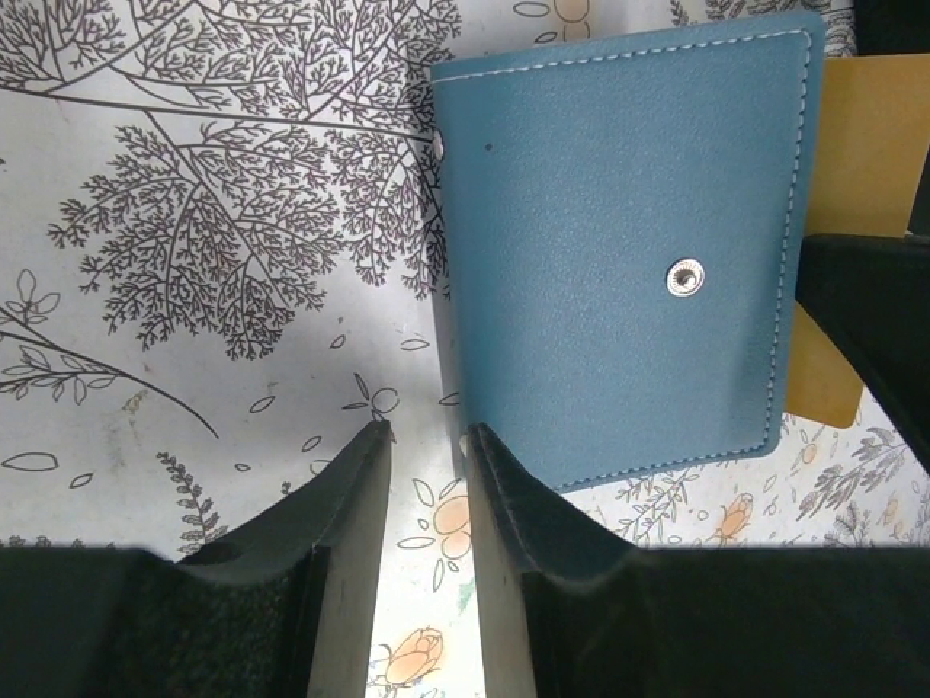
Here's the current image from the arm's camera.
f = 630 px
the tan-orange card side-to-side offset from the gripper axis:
9.2 cm right.
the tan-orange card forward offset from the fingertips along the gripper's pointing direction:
4.0 cm.
